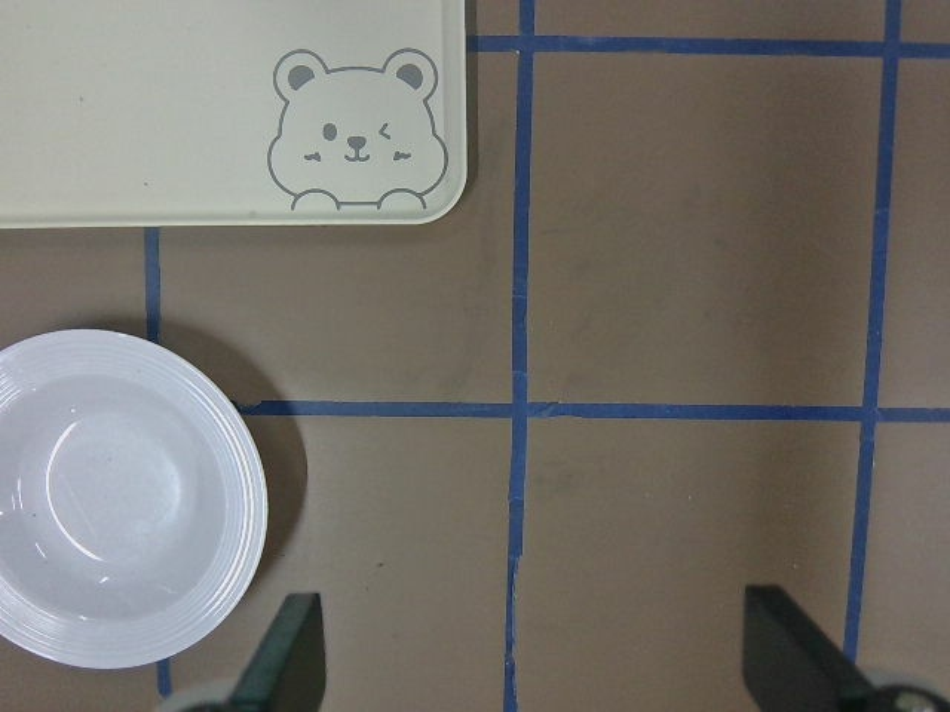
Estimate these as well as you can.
Would a 450 millimeters advance of the TCP along its approach vector fall short of the white round plate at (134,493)? True or false?
False
Need the left-right offset of the white round plate wrt the fingertips. Use a full sentence.
The lateral move that lines the hand up with the white round plate is 246 millimeters to the left.
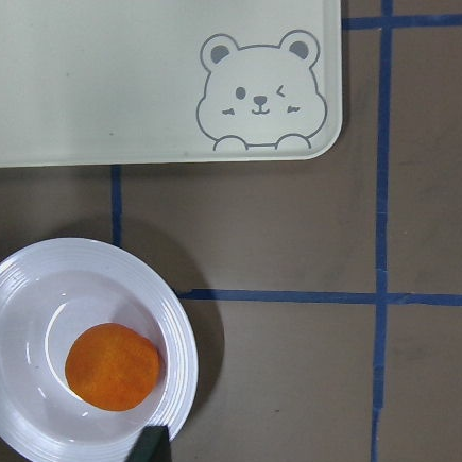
Would a 130 millimeters advance of the TCP along its approach vector fall short of the white round plate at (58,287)? True or false?
True
Need the left-right offset of the orange wrt the fingertips. Use a full sentence.
The lateral move that lines the hand up with the orange is 162 millimeters to the left.
